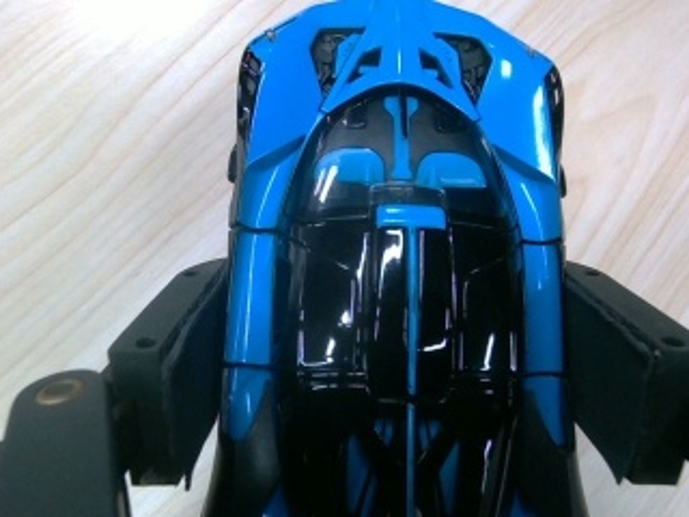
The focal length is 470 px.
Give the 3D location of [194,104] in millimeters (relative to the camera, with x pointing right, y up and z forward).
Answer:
(-51, 52, 158)

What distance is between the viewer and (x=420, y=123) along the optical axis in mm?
84

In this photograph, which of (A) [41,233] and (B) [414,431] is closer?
(B) [414,431]

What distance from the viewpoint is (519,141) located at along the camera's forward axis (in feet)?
0.28

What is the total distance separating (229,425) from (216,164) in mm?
100

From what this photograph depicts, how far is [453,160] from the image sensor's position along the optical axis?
0.08 m

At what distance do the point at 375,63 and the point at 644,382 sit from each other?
6.7 cm

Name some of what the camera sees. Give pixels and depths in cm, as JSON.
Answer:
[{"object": "car", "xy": [401, 248], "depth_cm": 7.5}]

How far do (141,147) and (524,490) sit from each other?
0.476ft

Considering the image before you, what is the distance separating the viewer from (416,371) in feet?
0.24

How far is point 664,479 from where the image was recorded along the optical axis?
0.07 metres

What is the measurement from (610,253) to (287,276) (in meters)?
0.12

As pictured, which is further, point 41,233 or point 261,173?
point 41,233

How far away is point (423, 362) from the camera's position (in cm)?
7.3

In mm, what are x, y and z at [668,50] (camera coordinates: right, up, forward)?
(116, 74, 167)

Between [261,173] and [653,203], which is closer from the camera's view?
[261,173]

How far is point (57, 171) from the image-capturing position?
0.15 metres

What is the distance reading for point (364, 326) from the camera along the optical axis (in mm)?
75
